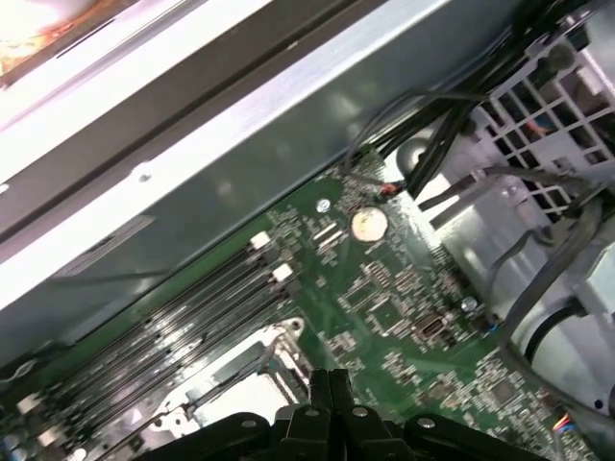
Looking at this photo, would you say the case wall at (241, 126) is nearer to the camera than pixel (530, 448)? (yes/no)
yes

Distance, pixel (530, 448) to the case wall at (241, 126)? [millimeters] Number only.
247

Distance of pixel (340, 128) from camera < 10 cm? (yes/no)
no

